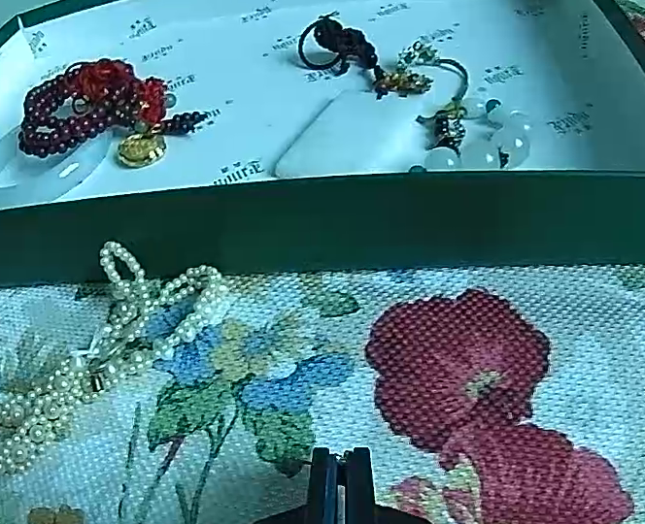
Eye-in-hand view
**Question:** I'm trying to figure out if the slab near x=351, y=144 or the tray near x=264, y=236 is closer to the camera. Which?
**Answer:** The tray is closer.

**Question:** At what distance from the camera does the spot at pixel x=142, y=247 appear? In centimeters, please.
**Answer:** Maybe 17.3 cm.

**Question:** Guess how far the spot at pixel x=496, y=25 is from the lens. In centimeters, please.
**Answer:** Approximately 27.2 cm.

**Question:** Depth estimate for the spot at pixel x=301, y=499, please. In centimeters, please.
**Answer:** 12.9 cm from the camera.

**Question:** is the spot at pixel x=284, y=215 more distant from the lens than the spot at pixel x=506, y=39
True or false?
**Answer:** false

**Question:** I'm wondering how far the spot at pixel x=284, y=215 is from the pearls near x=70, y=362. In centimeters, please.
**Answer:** The distance is about 7.2 cm.

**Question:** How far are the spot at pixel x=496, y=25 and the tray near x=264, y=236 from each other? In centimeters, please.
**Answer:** Somewhere around 18.4 cm.

